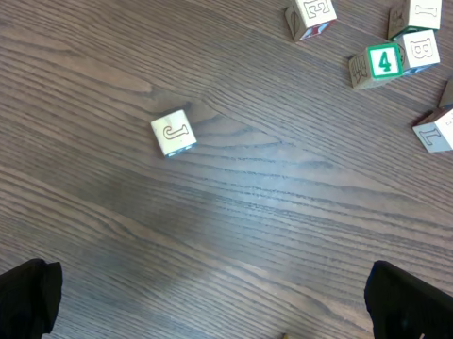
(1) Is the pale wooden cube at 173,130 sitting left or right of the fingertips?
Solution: From what I can see, left.
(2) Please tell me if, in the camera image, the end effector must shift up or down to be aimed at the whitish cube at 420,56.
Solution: Up, toward the whitish cube at 420,56.
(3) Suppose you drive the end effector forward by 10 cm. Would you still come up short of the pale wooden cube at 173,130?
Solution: Yes.
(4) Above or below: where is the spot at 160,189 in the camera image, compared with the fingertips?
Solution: The spot at 160,189 appears above the fingertips in the camera image.
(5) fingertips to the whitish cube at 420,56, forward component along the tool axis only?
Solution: 21.8 cm more.
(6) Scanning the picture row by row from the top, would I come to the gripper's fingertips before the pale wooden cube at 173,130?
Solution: No.
